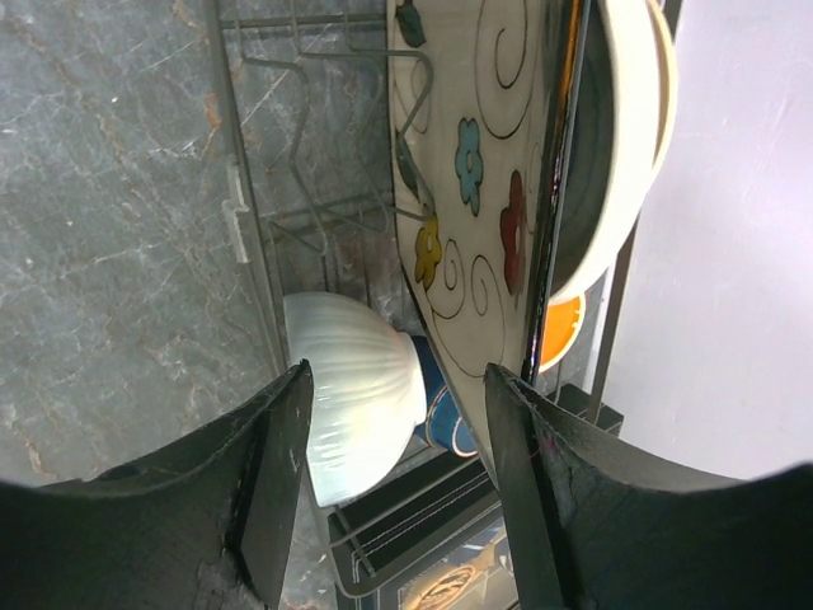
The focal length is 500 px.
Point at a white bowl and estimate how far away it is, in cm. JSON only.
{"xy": [369, 380], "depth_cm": 24.2}
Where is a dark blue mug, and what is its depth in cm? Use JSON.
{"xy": [445, 428], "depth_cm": 32.5}
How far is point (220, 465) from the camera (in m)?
0.077
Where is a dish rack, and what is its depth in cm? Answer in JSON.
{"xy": [297, 104], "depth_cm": 28.3}
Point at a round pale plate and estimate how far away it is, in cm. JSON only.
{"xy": [628, 22], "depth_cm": 16.9}
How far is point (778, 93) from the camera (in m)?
0.413
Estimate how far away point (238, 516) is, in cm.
8.2
